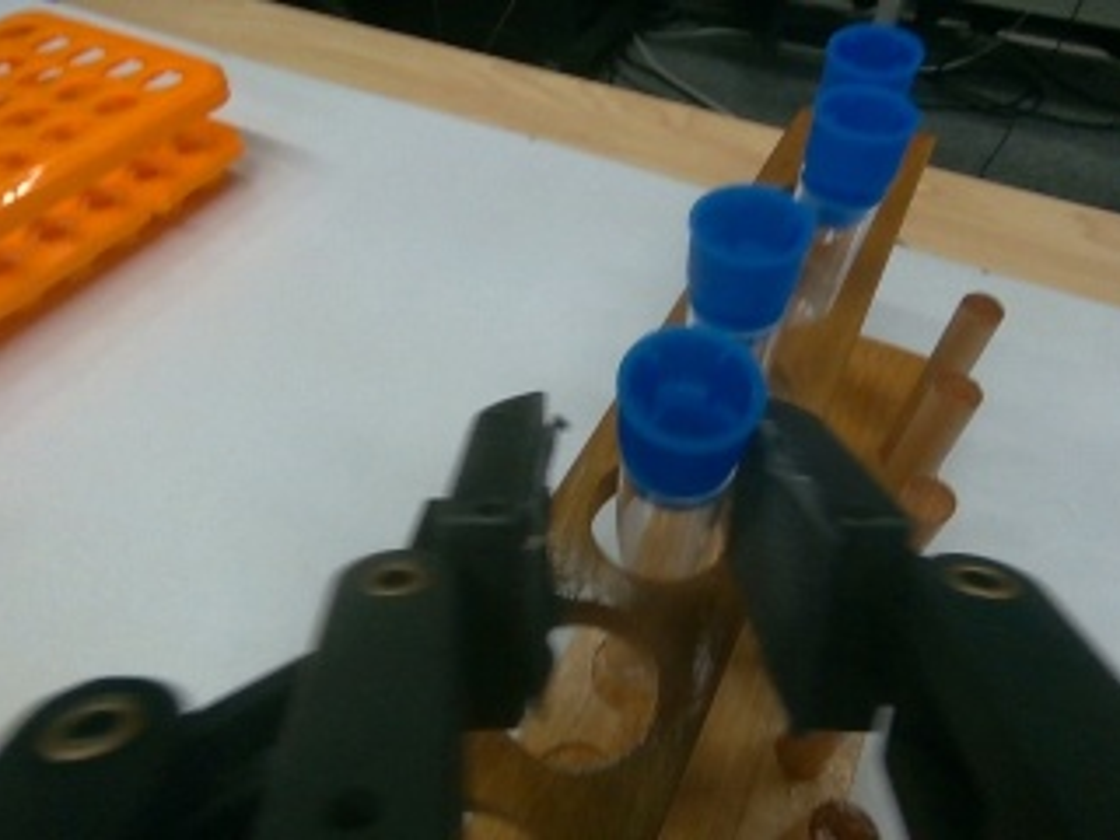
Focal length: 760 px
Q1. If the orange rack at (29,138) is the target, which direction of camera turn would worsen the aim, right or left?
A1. Right

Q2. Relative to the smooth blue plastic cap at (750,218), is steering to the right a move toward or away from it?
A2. Toward

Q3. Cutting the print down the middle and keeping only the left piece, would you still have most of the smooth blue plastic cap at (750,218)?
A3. No

